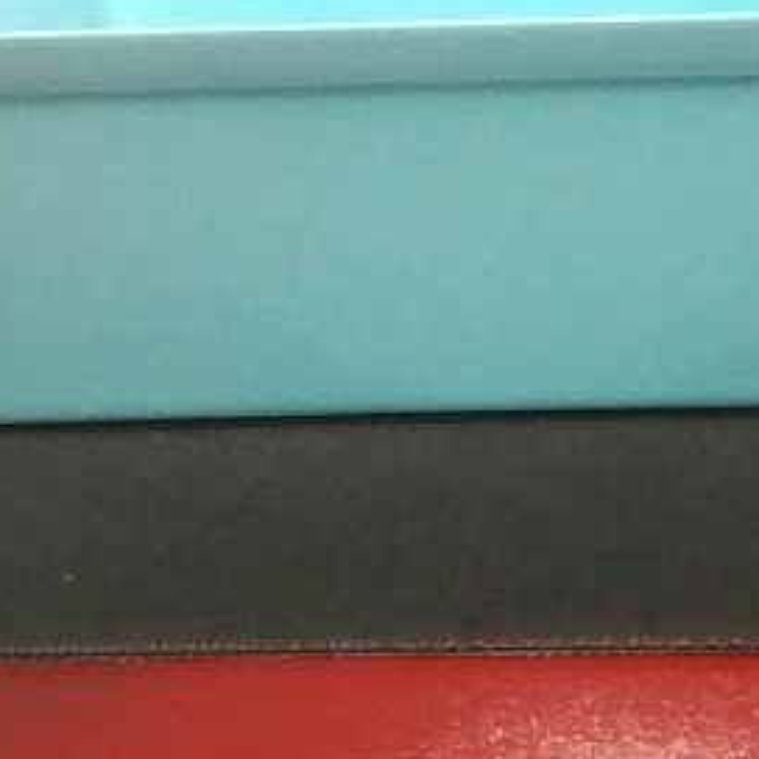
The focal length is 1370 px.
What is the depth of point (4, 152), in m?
0.298
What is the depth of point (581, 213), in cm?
30.5
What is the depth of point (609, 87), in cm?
29.2
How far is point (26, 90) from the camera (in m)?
0.290
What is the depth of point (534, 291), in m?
0.314
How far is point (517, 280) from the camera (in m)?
0.313
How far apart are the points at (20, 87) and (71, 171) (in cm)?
2.2
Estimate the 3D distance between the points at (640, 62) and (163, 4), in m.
0.290
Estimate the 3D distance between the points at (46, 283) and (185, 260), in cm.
3.3
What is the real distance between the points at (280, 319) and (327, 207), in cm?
3.1
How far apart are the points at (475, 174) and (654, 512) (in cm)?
8.3
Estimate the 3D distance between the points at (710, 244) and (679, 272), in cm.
1.0
